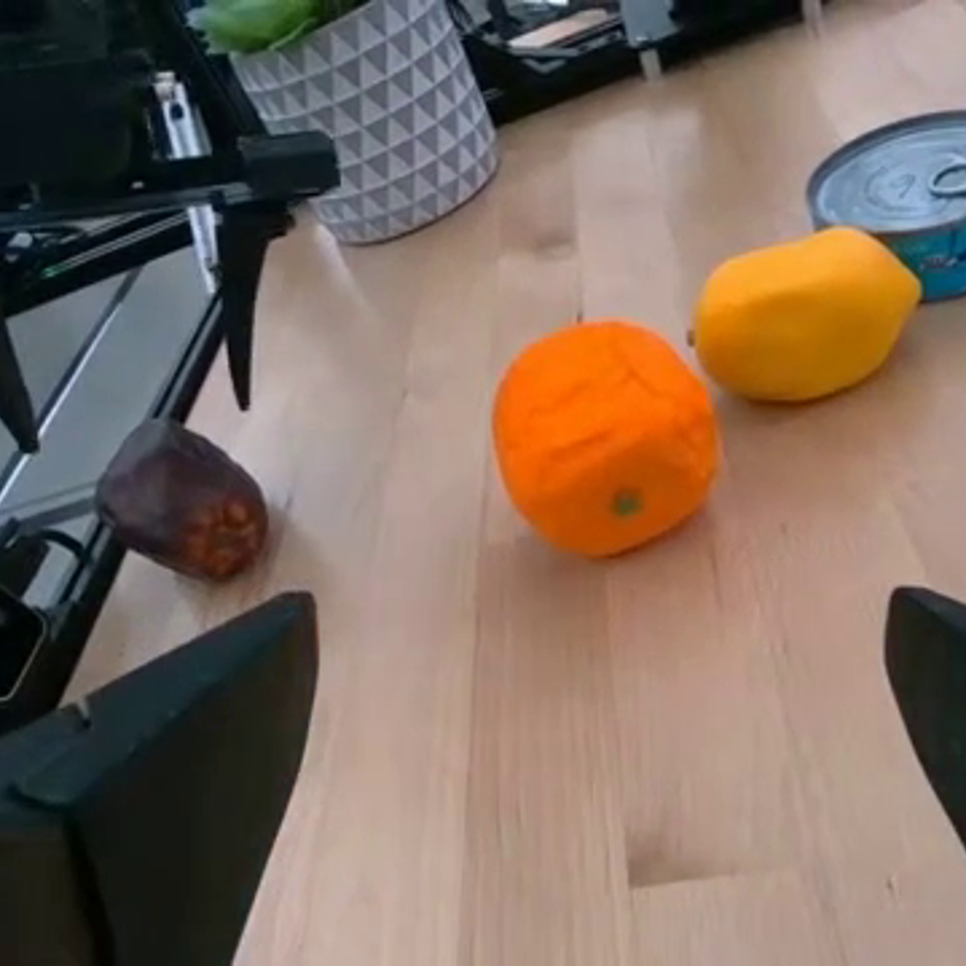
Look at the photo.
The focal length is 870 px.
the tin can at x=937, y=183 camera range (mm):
330
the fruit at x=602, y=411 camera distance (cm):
25.7
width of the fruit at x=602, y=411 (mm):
68
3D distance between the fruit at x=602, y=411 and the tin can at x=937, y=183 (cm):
17.8
